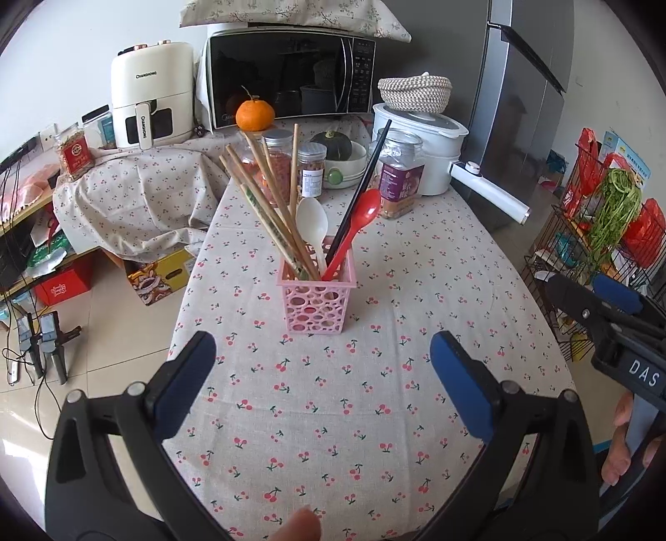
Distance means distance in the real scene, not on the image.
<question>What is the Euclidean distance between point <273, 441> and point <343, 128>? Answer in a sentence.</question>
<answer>The estimated distance from point <343, 128> to point <273, 441> is 79.5 cm.</answer>
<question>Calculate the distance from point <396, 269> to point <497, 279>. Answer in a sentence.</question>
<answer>From point <396, 269> to point <497, 279> it is 20.5 cm.</answer>
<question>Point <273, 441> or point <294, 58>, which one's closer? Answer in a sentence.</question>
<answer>Looking at point <294, 58> and point <273, 441>, what sits nearer the lens is point <273, 441>.</answer>
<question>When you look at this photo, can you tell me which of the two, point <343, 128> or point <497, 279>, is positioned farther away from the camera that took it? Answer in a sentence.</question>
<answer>Out of point <343, 128> and point <497, 279>, the one further from the camera is point <343, 128>.</answer>
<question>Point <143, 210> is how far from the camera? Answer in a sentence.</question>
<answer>The range from the camera to point <143, 210> is 53.4 cm.</answer>
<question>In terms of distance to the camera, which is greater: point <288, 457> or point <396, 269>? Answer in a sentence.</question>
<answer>Of point <288, 457> and point <396, 269>, the camera is farther from point <396, 269>.</answer>
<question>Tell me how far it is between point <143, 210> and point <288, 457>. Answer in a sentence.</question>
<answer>The real-world distance between point <143, 210> and point <288, 457> is approximately 63.1 cm.</answer>
